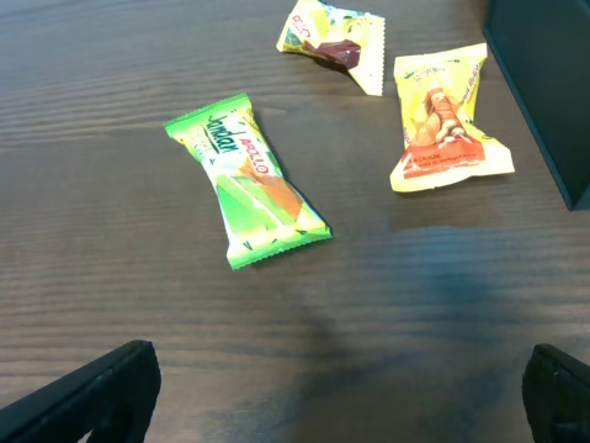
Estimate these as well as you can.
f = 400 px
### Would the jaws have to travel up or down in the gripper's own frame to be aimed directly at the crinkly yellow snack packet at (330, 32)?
up

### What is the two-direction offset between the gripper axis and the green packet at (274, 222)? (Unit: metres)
0.033 metres to the left, 0.021 metres down

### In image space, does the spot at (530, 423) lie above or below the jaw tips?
below

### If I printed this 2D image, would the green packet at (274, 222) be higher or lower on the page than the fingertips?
higher

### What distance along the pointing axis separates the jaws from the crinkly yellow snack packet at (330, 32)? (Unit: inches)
9.9 inches

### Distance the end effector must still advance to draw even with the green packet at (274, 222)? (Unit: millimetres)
120 millimetres

